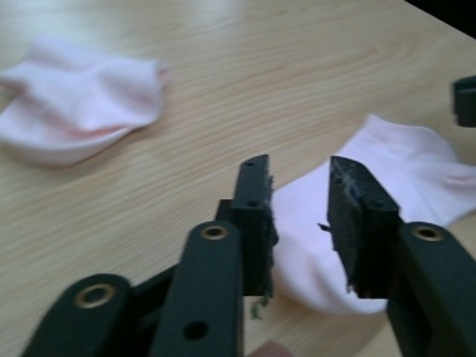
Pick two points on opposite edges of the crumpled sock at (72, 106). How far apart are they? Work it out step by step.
Real size ≈ 8.1 cm
Edges: (15, 94), (148, 123)
Size in pixels = sqrt((148 - 15)^2 + (123 - 94)^2) = 136 px
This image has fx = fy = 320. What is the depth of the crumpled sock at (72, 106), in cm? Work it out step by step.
Depth = focal length * real size / size in pixels = 320 * 8.1 / 136 = 19.1 cm
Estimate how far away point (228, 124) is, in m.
0.218
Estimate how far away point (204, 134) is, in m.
0.206
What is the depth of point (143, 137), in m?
0.193
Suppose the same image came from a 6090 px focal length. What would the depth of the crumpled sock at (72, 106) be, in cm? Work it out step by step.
Depth = focal length * real size / size in pixels = 6090 * 8.1 / 136 = 362.7 cm
